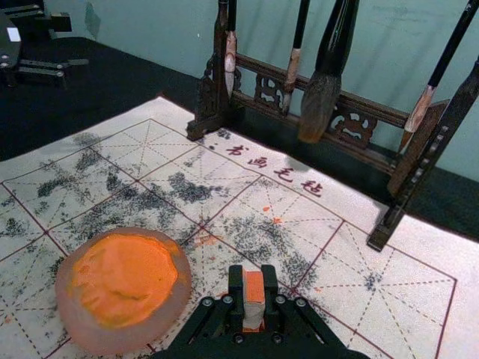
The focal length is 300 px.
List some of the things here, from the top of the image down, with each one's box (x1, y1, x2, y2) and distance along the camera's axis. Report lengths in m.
1. calligraphy brush: [398, 0, 479, 153], 0.228 m
2. calligraphy brush: [298, 0, 359, 143], 0.257 m
3. calligraphy brush: [282, 0, 310, 114], 0.287 m
4. calligraphy brush: [225, 0, 237, 98], 0.329 m
5. dark wooden brush rack: [187, 0, 448, 251], 0.281 m
6. calligraphy felt mat: [0, 98, 479, 359], 0.306 m
7. round dish of orange paint: [55, 227, 191, 355], 0.211 m

